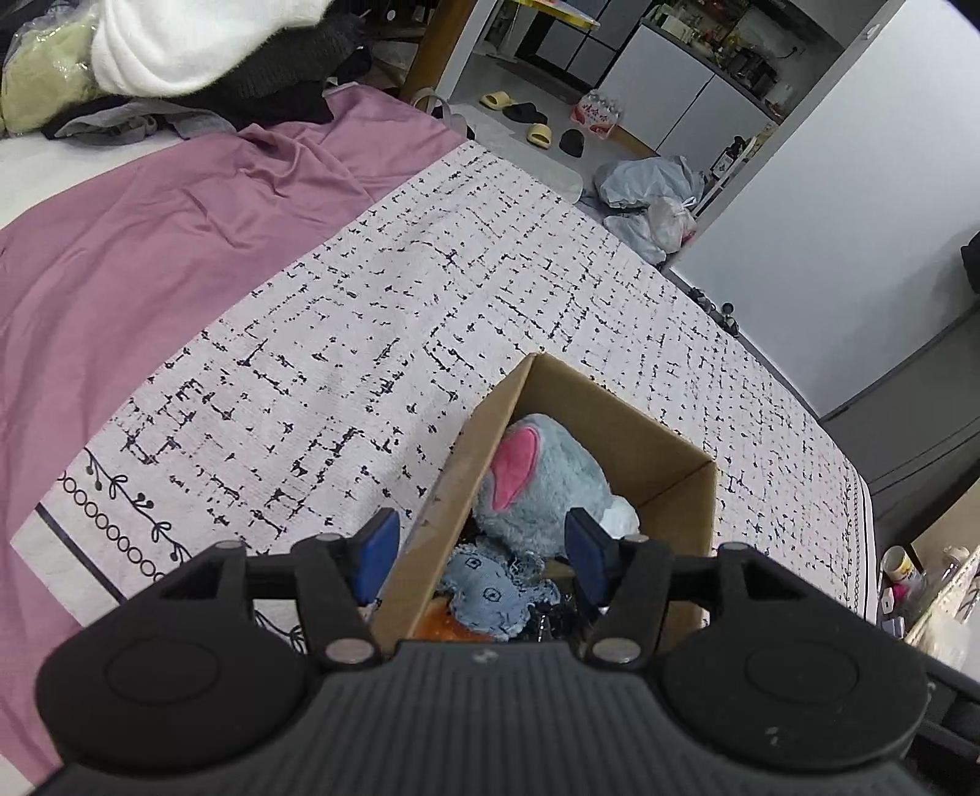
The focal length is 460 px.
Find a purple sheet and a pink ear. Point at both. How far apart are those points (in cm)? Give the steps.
Purple sheet: at (117, 269), depth ~ 28.0 cm
Pink ear: at (515, 457), depth ~ 26.6 cm
Offset across the image ~ 35.9 cm
Depth offset = 28.0 - 26.6 = 1.4 cm
Distance = sqrt(offset across the image**2 + depth offset**2) = sqrt(35.9**2 + 1.4**2) = 35.9 cm
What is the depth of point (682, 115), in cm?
196.0
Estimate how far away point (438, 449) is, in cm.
31.6
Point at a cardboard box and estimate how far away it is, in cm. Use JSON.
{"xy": [655, 468], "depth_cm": 31.3}
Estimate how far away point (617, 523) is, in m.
0.293
